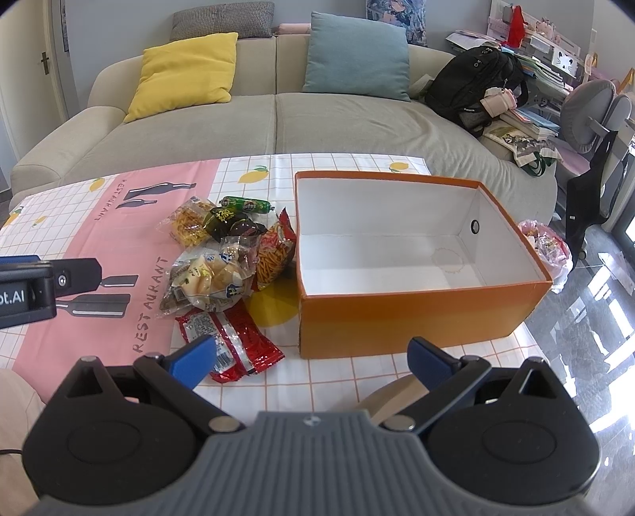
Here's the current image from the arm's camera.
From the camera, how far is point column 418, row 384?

262 mm

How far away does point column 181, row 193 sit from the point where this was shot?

560 mm

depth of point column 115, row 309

359 mm

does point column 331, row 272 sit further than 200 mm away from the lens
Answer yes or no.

Yes

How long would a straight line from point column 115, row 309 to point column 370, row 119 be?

859 mm

